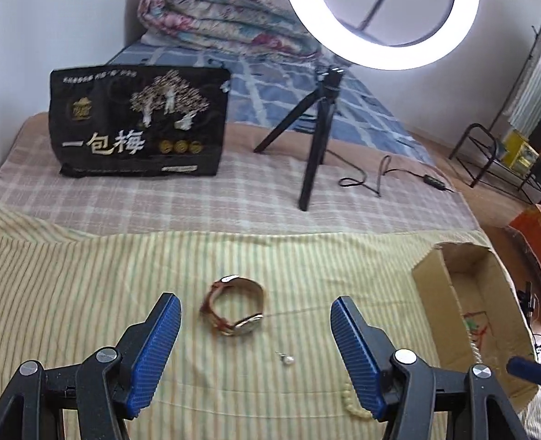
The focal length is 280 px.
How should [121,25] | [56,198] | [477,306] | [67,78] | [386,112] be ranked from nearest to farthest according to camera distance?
[67,78], [56,198], [477,306], [121,25], [386,112]

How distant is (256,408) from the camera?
0.678ft

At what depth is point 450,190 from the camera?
611mm

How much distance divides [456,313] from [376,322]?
102 millimetres

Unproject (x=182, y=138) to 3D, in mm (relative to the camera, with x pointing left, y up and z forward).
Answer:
(112, 104, 341)

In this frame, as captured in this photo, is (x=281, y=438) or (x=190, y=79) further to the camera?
(x=190, y=79)

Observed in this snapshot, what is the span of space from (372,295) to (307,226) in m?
0.123

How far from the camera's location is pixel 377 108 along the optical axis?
953 mm

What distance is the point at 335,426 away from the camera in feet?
0.685

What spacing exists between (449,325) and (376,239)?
0.165 meters

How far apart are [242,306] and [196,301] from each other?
0.046 m

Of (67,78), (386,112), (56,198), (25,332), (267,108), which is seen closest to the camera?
(25,332)

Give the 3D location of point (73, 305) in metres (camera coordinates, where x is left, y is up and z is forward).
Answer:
(0.184, -0.080, 0.211)

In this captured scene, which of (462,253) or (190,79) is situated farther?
(462,253)

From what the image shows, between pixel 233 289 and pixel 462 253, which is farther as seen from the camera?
pixel 462 253

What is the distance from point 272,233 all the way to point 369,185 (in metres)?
0.245

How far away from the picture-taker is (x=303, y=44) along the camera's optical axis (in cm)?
95.2

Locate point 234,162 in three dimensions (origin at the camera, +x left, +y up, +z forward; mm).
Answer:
(55, 88, 429)

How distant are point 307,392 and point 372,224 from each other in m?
0.275

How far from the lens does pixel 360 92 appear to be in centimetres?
102.8

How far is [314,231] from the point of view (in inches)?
14.70

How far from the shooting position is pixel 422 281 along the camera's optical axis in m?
0.344

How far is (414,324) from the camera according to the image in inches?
12.21
